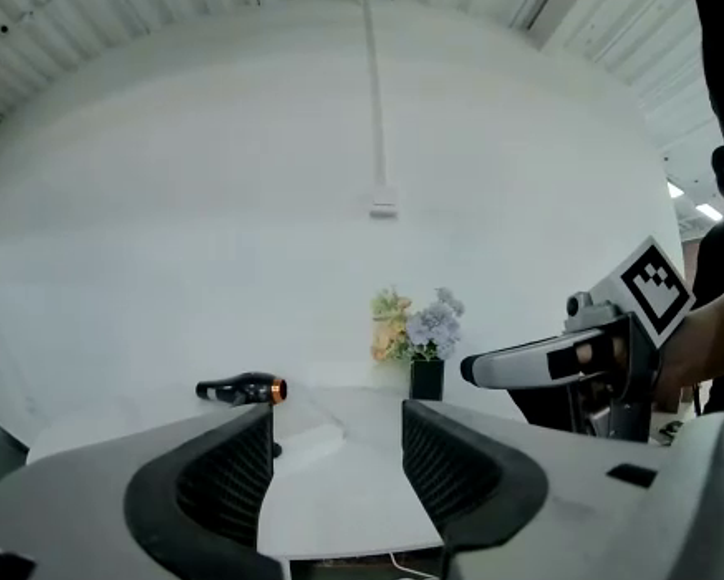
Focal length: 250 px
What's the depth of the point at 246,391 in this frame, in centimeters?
53 cm.
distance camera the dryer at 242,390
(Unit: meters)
It's about 0.53 m away.
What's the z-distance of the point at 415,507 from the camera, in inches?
That's 11 in.
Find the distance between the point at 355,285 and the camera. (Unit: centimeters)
Close to 80 cm.
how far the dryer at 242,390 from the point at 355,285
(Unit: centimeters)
Around 45 cm, point to point.
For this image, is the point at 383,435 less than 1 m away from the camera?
Yes.
